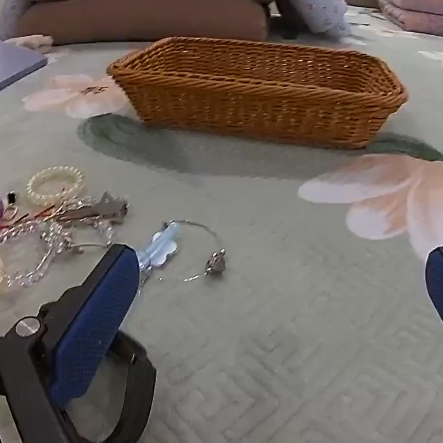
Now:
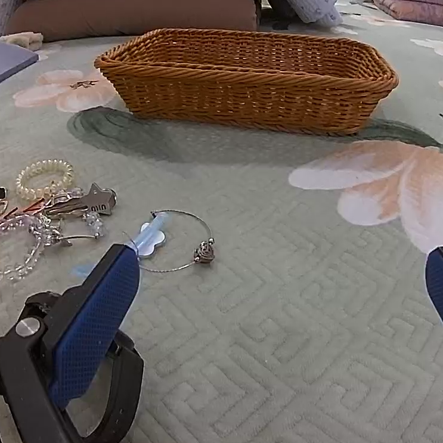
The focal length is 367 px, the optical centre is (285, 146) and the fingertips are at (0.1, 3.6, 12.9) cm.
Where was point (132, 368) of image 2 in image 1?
[145, 376]
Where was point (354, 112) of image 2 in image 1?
[363, 127]
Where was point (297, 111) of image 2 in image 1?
[307, 124]
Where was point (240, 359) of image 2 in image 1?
[250, 368]
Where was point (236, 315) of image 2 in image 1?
[246, 325]
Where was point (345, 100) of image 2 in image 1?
[355, 114]
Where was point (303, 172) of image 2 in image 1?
[312, 185]
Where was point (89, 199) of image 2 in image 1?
[101, 207]
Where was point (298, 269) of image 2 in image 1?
[307, 281]
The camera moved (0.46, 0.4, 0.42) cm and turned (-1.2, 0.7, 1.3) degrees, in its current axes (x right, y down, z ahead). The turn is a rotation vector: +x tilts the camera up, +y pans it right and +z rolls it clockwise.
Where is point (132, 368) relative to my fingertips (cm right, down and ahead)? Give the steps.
In image 1: (145, 376)
Lens distortion: too large to triangulate
Depth ≈ 12.7 cm
Right of the camera ≈ -6.6 cm
Down from the camera ≈ 9.6 cm
From the fingertips = (right, down, depth) - fingertips = (-6.6, 9.6, 12.7) - (0.1, 3.6, 12.9) = (-6.7, 6.0, -0.2) cm
Between the fingers? no
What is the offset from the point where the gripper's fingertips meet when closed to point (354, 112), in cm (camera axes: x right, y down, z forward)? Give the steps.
In image 1: (363, 127)
Lens distortion: small
Without the rotation = (363, 127) rotated by (1.2, -0.7, -1.3) degrees = (358, 118)
Parallax in y = 118 - 112 = 6 px, too small to triangulate
Depth ≈ 32.8 cm
Right of the camera = (x - centre x) × depth / focal length = (354 - 285) × 32.8 / 367 = 6.2 cm
Down from the camera = (y - centre y) × depth / focal length = (112 - 146) × 32.8 / 367 = -3.0 cm
From the fingertips = (right, down, depth) - fingertips = (6.2, -3.0, 32.8) - (0.1, 3.6, 12.9) = (6.1, -6.6, 19.9) cm
Between the fingers? no
